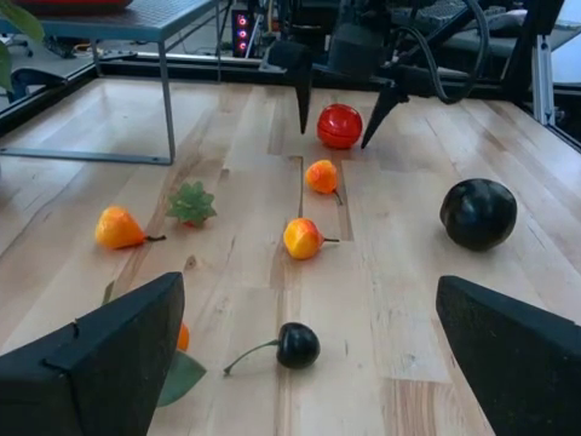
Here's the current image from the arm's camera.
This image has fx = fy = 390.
Input: How far is the spot at (324, 172) away from the spot at (200, 207)? (Unit: cm)
Output: 12.6cm
Input: How far does the spot at (279, 131) lie from the point of view of this shot? (Unit: cm)
Output: 50.5cm
Input: distance from camera to the spot at (92, 284)? (Unit: cm)
Output: 26.8cm
